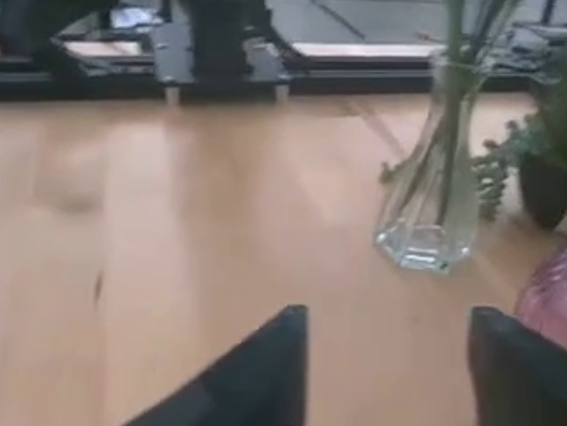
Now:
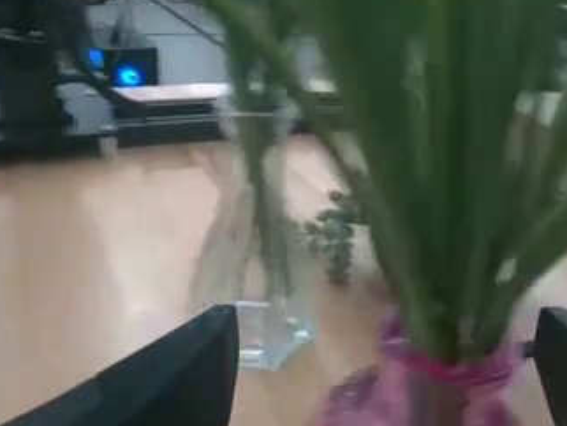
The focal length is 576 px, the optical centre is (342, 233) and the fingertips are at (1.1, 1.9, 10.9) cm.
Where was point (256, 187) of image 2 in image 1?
[453, 126]
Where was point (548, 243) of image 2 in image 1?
out of view
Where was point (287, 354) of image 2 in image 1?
[454, 264]
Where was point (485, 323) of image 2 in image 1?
out of view
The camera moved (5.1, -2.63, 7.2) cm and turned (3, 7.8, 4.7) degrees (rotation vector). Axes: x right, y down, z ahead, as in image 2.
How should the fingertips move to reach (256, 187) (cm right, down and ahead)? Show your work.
In image 1: (453, 126)
Lens distortion: small
Corrected for the turn = (453, 126) rotated by (-3, -7.8, -4.7) degrees = (365, 153)
Shift in x = 365 - 256 = 109 px
Pixels from centre = 365 - 342 = 23 px
Depth = (focal length * move right - pixels from centre * move ahead) / shift = (576 * 5.1 - 23 * 7.2) / 109 = (2937.6 - 165.6) / 109 = 2772 / 109 = 25.4 cm
Right of the camera = (x - centre x) * depth / focal length = (256 - 342) * 25.4 / 576 = -3.8 cm
Down from the camera = (y - centre y) * depth / focal length = (187 - 233) * 25.4 / 576 = -2.0 cm
From the fingertips = (right, down, depth) - fingertips = (-3.8, -2.0, 25.4) - (1.1, 1.9, 10.9) = (-4.9, -3.9, 14.5) cm
If I closed now, would that point be between the fingertips? no
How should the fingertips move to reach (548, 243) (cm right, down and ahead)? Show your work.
In image 1: out of view, so can't triangulate
Depth by eye ~ 9.3 cm
Right of the camera = (x - centre x) * depth / focal length = (548 - 342) * 9.3 / 576 = 3.3 cm
Down from the camera = (y - centre y) * depth / focal length = (243 - 233) * 9.3 / 576 = 0.2 cm
From the fingertips = (right, down, depth) - fingertips = (3.3, 0.2, 9.3) - (1.1, 1.9, 10.9) = (2.2, -1.7, -1.6) cm
If I closed now, would that point be between the fingertips? no
